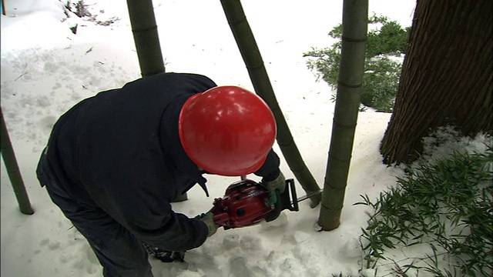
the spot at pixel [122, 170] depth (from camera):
1.2 m.
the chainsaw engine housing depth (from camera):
1.5 m.
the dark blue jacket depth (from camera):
1.2 m.
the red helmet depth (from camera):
1.2 m.
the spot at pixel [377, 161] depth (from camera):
1.8 m.
